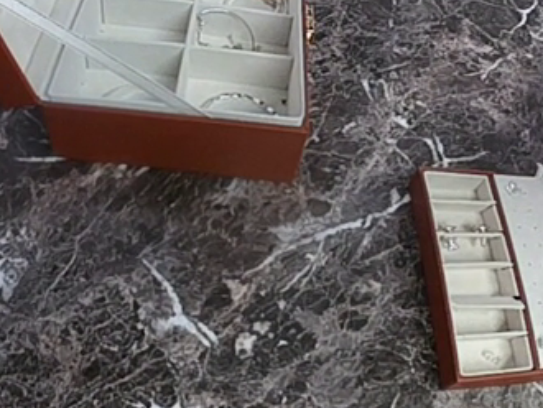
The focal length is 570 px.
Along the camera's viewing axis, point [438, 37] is 20.3 in out.
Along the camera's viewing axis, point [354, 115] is 17.4 in out.
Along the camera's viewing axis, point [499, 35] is 21.1 in out.
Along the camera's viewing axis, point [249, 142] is 14.2 in out.
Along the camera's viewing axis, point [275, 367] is 12.9 in out.
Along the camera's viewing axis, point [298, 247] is 14.7 in out.
